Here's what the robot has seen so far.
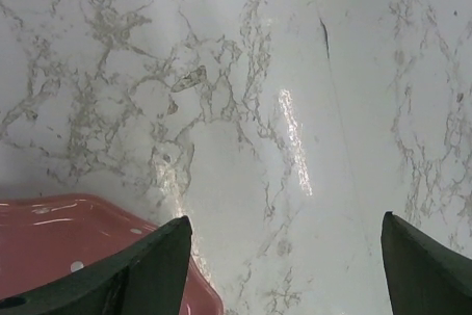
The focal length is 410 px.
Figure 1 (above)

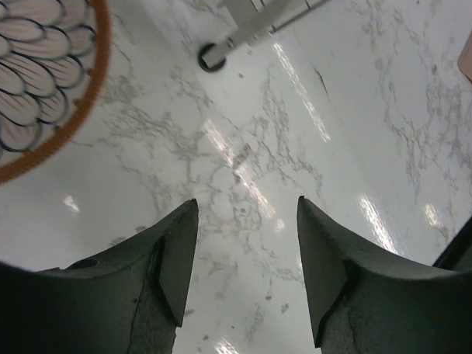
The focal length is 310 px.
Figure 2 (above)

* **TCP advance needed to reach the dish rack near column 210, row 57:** 13.2 cm
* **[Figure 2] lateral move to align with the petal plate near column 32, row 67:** Left by 14.0 cm
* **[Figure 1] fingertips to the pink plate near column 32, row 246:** 13.7 cm
